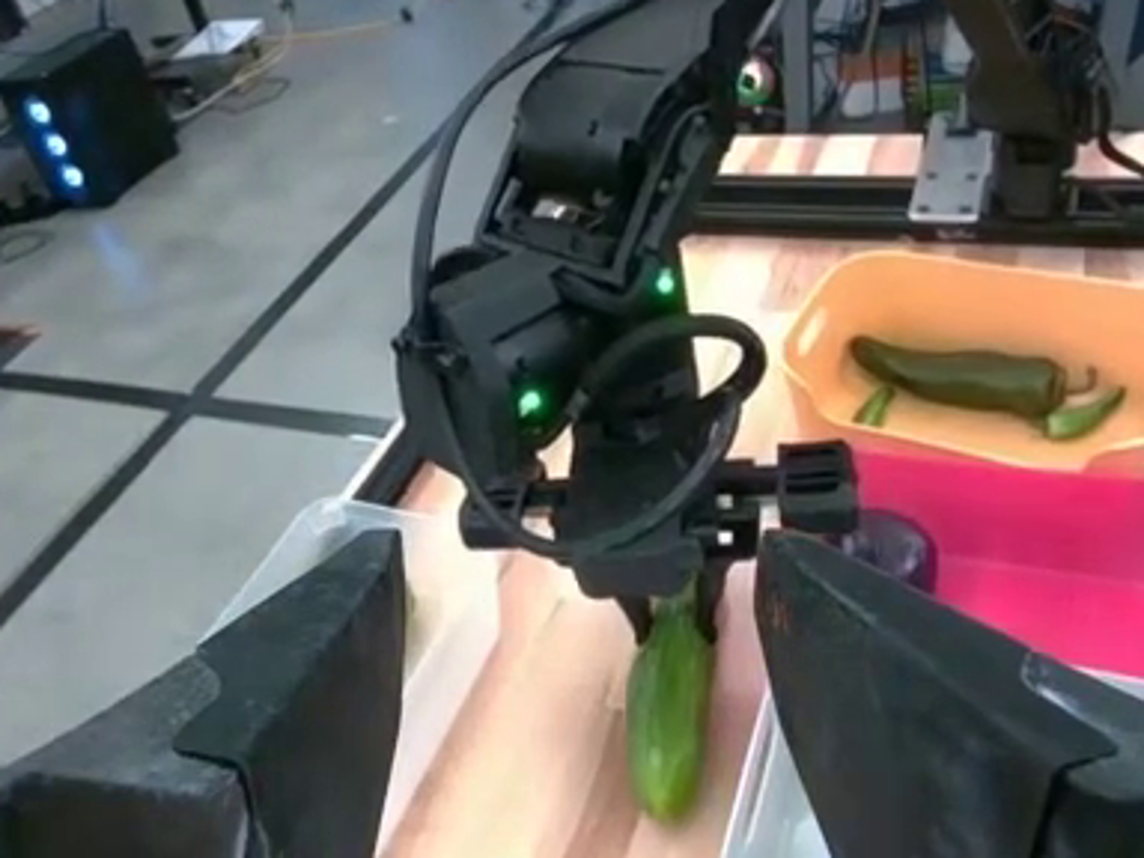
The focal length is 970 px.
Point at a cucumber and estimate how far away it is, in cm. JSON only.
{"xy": [671, 674], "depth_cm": 45.9}
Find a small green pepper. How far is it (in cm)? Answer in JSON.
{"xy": [1073, 421], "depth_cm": 56.5}
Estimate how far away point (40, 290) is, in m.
3.05
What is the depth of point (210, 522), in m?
1.99
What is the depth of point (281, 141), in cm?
357.0
